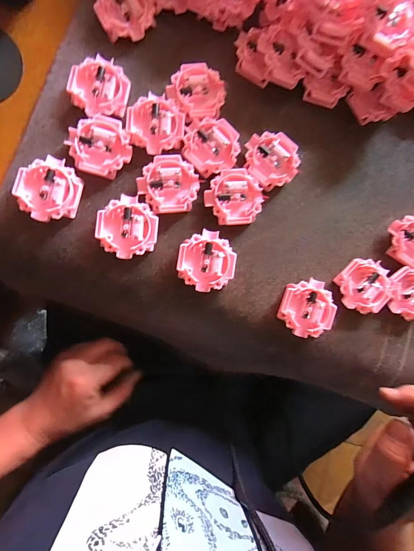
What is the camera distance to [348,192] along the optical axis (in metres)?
0.291

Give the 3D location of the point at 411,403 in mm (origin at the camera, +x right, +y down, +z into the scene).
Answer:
(163, 102, 218)

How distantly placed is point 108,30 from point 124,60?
0.084ft

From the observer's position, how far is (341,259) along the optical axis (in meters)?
0.282

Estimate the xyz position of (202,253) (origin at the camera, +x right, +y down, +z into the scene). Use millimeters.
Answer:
(-4, -20, 251)

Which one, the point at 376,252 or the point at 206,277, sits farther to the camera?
the point at 376,252

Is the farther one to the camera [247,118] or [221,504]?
[247,118]

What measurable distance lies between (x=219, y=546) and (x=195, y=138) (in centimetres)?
33.3

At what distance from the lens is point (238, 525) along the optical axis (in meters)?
0.227

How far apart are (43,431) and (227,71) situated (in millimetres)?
413

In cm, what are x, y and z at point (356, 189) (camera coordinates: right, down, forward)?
(16.0, -9.2, 29.3)

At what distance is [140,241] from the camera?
0.241 meters

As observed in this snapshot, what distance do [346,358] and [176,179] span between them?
0.810 feet

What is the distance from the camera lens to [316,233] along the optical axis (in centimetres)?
28.4

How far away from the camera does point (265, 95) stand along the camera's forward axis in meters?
0.284

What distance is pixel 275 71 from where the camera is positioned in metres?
0.262

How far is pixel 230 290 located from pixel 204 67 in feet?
0.710

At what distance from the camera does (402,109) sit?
278 millimetres

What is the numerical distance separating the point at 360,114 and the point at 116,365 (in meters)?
0.373

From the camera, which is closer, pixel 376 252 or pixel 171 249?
pixel 171 249

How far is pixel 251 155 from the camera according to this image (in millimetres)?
264
